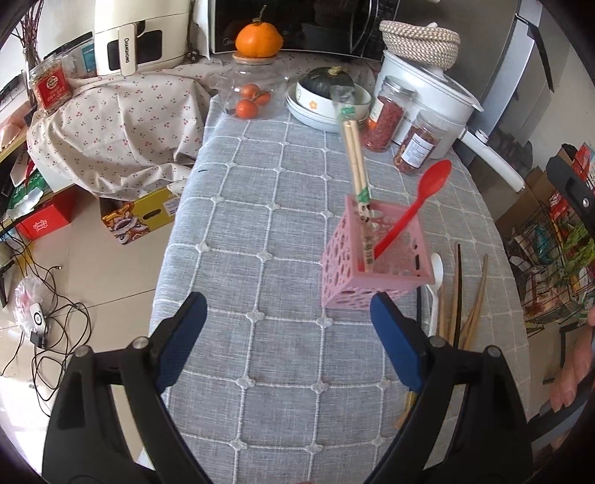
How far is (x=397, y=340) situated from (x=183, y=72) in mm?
547

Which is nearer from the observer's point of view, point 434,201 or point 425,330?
point 425,330

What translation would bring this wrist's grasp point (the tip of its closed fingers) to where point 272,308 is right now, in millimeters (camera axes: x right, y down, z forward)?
(-15, 41, 97)

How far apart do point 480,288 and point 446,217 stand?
140 millimetres

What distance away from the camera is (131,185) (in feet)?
1.527

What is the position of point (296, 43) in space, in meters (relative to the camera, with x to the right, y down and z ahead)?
(0.019, -0.426, 0.381)

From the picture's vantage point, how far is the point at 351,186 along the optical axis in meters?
0.334

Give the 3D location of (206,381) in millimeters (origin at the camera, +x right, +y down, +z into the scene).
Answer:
(-77, 141, 175)

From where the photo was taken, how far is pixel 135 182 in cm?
46.7

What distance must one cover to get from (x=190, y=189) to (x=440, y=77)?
0.517 meters

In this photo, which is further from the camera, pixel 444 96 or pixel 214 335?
pixel 444 96

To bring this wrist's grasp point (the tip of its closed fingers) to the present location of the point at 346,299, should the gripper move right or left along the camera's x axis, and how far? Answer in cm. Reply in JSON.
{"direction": "right", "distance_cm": 5.6}

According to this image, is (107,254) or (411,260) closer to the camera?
(411,260)

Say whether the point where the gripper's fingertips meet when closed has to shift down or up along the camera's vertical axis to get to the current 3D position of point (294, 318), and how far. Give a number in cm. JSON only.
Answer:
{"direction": "down", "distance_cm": 5.1}

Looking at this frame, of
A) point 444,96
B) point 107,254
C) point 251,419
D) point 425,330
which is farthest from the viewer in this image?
point 107,254

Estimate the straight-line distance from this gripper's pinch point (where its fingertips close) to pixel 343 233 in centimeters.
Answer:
9.0

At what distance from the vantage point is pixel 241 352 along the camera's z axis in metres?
0.198

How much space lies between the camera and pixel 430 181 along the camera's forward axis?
0.175 meters

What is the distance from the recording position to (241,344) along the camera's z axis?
0.202 m

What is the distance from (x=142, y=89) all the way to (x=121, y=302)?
1.707 feet

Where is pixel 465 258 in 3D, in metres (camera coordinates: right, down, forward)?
(0.293, 0.039, 0.292)

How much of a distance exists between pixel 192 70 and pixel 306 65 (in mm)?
279

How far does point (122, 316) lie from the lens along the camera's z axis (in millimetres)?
455

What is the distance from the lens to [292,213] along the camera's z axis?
292 mm

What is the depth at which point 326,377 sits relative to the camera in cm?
19.2

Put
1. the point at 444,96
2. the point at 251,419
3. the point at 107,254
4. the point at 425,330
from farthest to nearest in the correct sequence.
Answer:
1. the point at 107,254
2. the point at 444,96
3. the point at 425,330
4. the point at 251,419

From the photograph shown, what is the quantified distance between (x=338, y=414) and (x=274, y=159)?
13.72 inches
